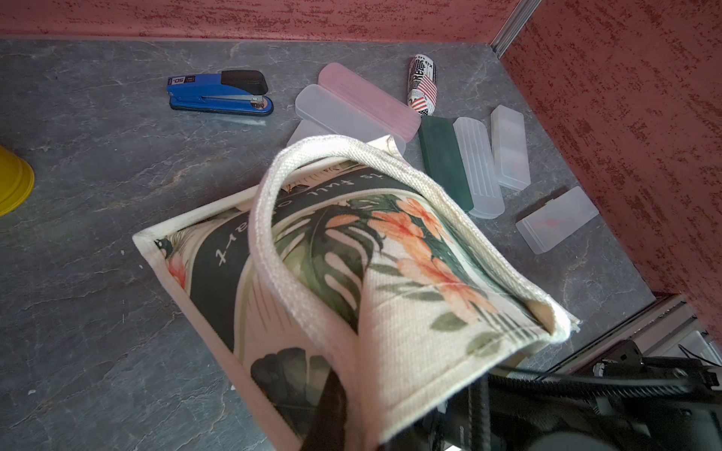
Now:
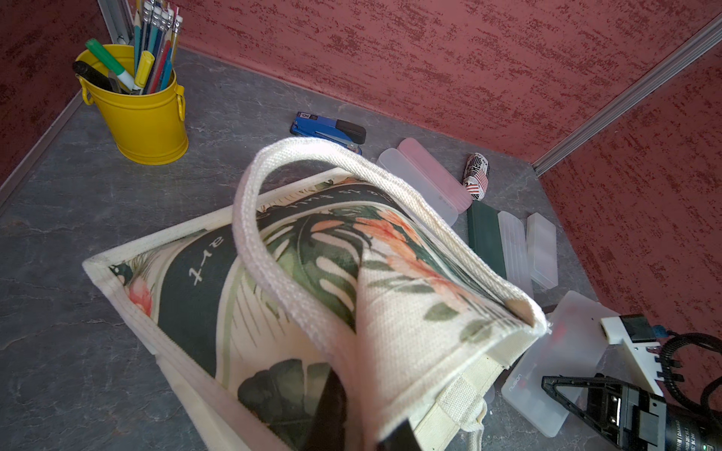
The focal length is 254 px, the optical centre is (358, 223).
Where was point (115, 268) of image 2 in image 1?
moved
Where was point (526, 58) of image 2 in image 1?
out of view
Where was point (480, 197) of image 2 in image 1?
[430, 112]
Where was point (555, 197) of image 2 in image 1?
[522, 76]
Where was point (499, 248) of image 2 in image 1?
[460, 164]
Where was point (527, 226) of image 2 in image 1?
[491, 125]
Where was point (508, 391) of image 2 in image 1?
hidden
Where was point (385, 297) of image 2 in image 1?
moved
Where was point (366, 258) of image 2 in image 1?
moved
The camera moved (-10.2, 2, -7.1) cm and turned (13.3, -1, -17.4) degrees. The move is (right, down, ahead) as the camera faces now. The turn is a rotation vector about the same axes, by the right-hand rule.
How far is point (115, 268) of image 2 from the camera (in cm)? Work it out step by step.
Same point in image 1: it moved, so can't triangulate
Estimated depth ≈ 18.8 cm
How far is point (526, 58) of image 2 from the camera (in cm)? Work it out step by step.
Same point in image 1: out of view, so can't triangulate
Estimated depth ≈ 60.2 cm
